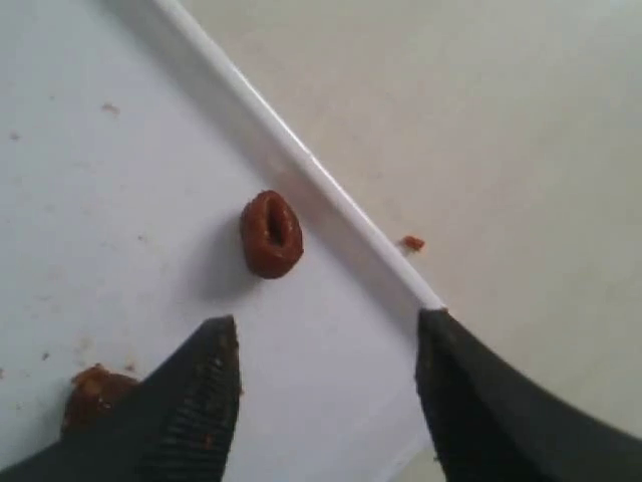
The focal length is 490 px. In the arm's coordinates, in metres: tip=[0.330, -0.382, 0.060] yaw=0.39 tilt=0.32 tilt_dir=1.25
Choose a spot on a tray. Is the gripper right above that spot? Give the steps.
Tray: pixel (138, 145)
Spot straight below the gripper: (282, 278)
Gap right in the image ≈ -0.051 m
Gap up in the image ≈ 0.051 m
Image right, in the arm's axes = (cos(yaw), sin(yaw)) = (cos(0.39), sin(0.39)) = (0.925, 0.380)
Image up, in the arm's axes = (-sin(yaw), cos(yaw)) = (-0.380, 0.925)
Move = gap right × image right + gap up × image up = -0.051 × (0.925, 0.380) + 0.051 × (-0.380, 0.925) = (-0.067, 0.028) m
New position = tip + move = (0.330, -0.382) + (-0.067, 0.028) = (0.263, -0.354) m
Distance to move = √((-0.067)² + 0.028²) = 0.073 m
Lined up (within 0.02 m)? 0.073 ≥ 0.02, so no
